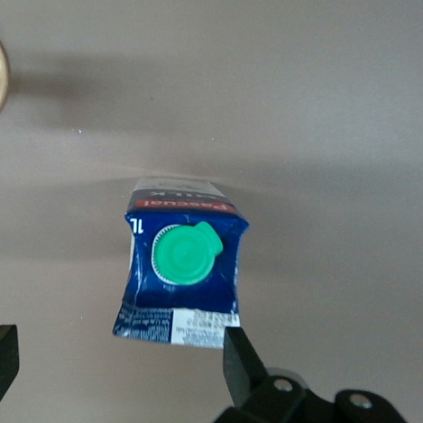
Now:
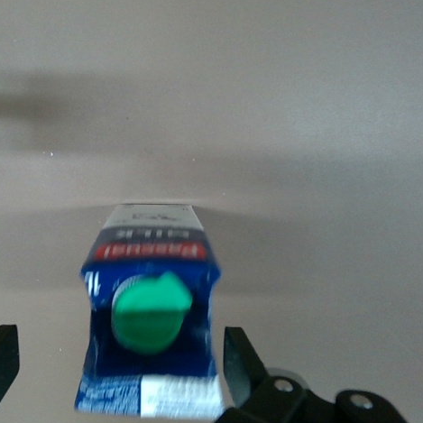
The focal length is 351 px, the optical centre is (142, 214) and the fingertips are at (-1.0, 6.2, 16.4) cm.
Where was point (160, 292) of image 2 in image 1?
[195, 238]
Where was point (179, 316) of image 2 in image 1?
[212, 257]
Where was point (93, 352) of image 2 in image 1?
[134, 285]
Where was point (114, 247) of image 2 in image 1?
[151, 201]
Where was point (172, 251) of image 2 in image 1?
[205, 205]
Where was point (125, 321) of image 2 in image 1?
[164, 259]
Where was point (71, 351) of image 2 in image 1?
[92, 318]
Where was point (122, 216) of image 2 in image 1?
[149, 183]
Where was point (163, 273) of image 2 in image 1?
[198, 223]
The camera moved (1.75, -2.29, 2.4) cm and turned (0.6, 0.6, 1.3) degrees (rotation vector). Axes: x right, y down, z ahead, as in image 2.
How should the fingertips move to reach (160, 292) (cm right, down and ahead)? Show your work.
Same point in image 1: (195, 238)
Lens distortion: small
Corrected for the turn = (195, 238) rotated by (-0.6, -0.6, -1.3) degrees = (192, 240)
Parallax in y = 240 - 292 = -52 px
Pixels from centre = 240 - 214 = 26 px
Depth = (focal length * move down - pixels from centre * move ahead) / parallax = (351 * (-2.29) - 26 * 2.4) / (-52) = (-803.79 - 62.4) / (-52) = -866.19 / (-52) = 16.7 cm
Right of the camera = (x - centre x) * depth / focal length = (160 - 142) * 16.7 / 351 = 0.9 cm
Down from the camera = (y - centre y) * depth / focal length = (292 - 214) * 16.7 / 351 = 3.7 cm
From the fingertips = (right, down, depth) - fingertips = (0.9, 3.7, 16.7) - (-1.0, 6.2, 16.4) = (1.9, -2.5, 0.3) cm
Between the fingers? no
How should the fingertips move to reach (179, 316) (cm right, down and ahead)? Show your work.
Same point in image 1: (212, 257)
Lens distortion: small
Corrected for the turn = (212, 257) rotated by (-0.6, -0.6, -1.3) degrees = (209, 259)
Parallax in y = 259 - 316 = -57 px
Pixels from centre = 259 - 214 = 45 px
Depth = (focal length * move down - pixels from centre * move ahead) / parallax = (351 * (-2.29) - 45 * 2.4) / (-57) = (-803.79 - 108) / (-57) = -911.79 / (-57) = 16.0 cm
Right of the camera = (x - centre x) * depth / focal length = (179 - 142) * 16.0 / 351 = 1.7 cm
Down from the camera = (y - centre y) * depth / focal length = (316 - 214) * 16.0 / 351 = 4.6 cm
From the fingertips = (right, down, depth) - fingertips = (1.7, 4.6, 16.0) - (-1.0, 6.2, 16.4) = (2.7, -1.6, -0.4) cm
Between the fingers? maybe
